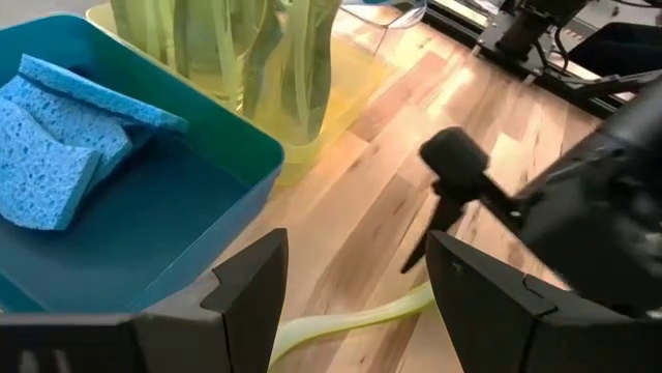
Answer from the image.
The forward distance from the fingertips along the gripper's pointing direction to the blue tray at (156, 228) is 14.8 cm.
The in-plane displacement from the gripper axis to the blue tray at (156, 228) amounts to 15.5 cm to the left and 6.7 cm down.
